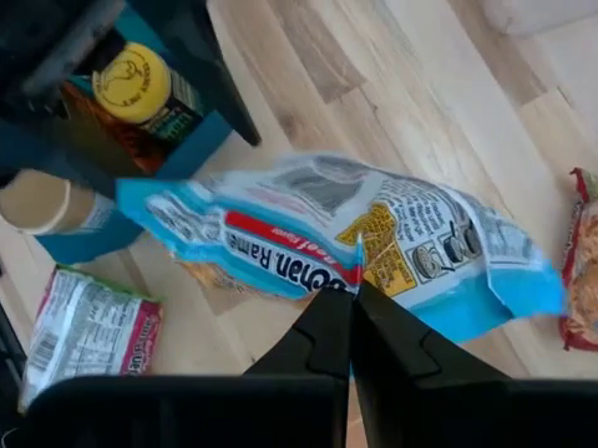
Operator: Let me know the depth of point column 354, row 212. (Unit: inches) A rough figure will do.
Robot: About 5 inches.
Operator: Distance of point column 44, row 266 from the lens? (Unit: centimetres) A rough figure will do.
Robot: About 39 centimetres.
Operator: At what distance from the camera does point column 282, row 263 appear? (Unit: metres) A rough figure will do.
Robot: About 0.12 metres.
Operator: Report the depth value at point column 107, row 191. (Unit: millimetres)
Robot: About 172 millimetres.
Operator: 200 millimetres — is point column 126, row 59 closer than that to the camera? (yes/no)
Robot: No.
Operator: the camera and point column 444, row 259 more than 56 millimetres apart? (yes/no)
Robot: Yes.
